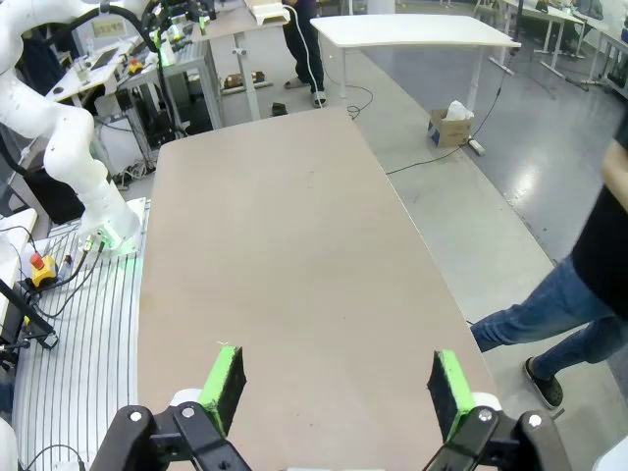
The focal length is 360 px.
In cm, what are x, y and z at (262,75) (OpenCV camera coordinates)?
(-53.9, -179.0, 330.4)

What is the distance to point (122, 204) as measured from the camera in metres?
0.916

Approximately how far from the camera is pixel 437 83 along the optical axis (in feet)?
10.533

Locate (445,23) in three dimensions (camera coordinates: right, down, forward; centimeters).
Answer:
(87.1, -149.1, 188.0)

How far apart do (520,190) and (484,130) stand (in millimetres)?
764

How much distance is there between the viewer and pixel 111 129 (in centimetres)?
218.3

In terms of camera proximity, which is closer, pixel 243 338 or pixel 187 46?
pixel 243 338

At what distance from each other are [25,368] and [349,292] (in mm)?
903

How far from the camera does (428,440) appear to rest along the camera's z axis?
1.524ft

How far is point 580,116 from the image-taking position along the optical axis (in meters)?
2.839

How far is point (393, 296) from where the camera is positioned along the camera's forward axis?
2.087 ft

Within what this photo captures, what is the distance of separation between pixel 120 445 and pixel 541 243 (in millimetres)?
2273

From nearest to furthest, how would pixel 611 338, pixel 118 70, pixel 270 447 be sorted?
pixel 270 447, pixel 611 338, pixel 118 70

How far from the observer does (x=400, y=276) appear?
664 mm

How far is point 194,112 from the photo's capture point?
266.2 cm

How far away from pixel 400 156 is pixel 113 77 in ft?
7.000

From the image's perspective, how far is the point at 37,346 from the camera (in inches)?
28.97

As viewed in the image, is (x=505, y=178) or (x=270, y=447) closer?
(x=270, y=447)

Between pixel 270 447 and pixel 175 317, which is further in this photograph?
pixel 175 317

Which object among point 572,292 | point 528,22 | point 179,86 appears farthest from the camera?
point 528,22

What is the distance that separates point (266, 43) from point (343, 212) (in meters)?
4.361

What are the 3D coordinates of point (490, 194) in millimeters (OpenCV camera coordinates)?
(1165, -353, 2113)

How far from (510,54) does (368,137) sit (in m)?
3.365
